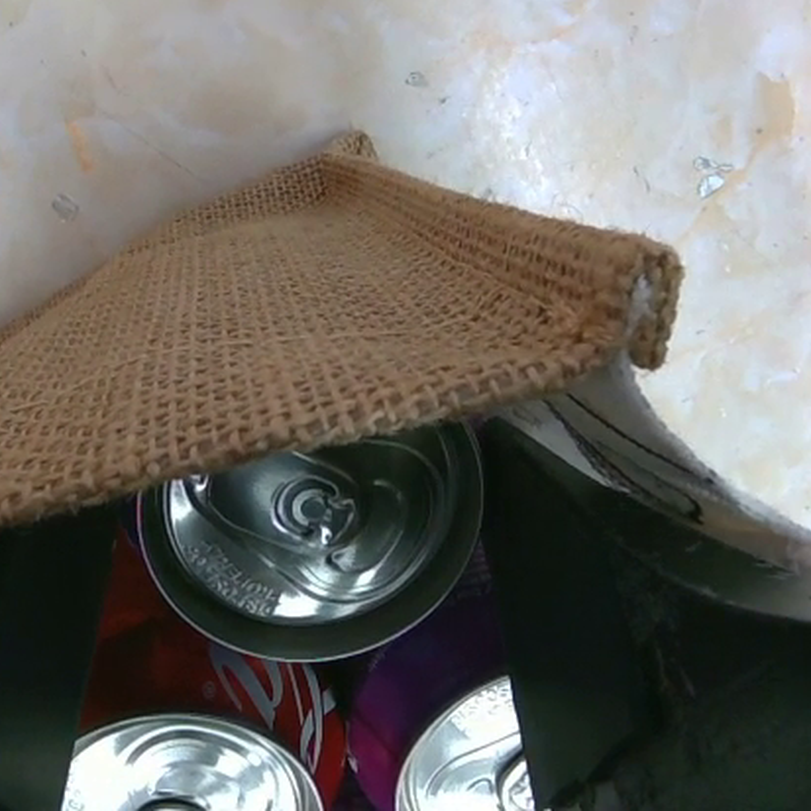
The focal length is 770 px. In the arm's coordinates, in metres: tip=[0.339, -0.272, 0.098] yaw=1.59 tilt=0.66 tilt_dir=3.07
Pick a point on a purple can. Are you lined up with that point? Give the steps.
Purple can: at (434, 733)
Going straight down, the gripper lands at: (299, 439)
Error right in the image: about 0.021 m
Error up in the image: about -0.044 m
Image right, in the arm's axes = (cos(yaw), sin(yaw)) = (cos(1.59), sin(1.59)) = (-0.019, 1.000)
Image up, in the arm's axes = (-sin(yaw), cos(yaw)) = (-1.000, -0.019)
Move = error right * image right + error up * image up = 0.021 * (-0.019, 1.000) + (-0.044) * (-1.000, -0.019) = (0.044, 0.022) m
Target = tip + move = (0.339, -0.272) + (0.044, 0.022) = (0.383, -0.250) m
Length of the move = sqrt(0.044^2 + 0.022^2) = 0.049 m
Lined up (within 0.02 m)? 0.049 >= 0.02, so no
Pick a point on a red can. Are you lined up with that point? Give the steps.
Red can: at (156, 664)
Going straight down, the gripper lands at: (299, 439)
Error right in the image: about -0.027 m
Error up in the image: about -0.032 m
Image right, in the arm's axes = (cos(yaw), sin(yaw)) = (cos(1.59), sin(1.59)) = (-0.019, 1.000)
Image up, in the arm's axes = (-sin(yaw), cos(yaw)) = (-1.000, -0.019)
Move = error right * image right + error up * image up = -0.027 * (-0.019, 1.000) + (-0.032) * (-1.000, -0.019) = (0.033, -0.026) m
Target = tip + move = (0.339, -0.272) + (0.033, -0.026) = (0.372, -0.298) m
Length of the move = sqrt(0.033^2 + (-0.026)^2) = 0.042 m
Lined up (within 0.02 m)? 0.042 >= 0.02, so no
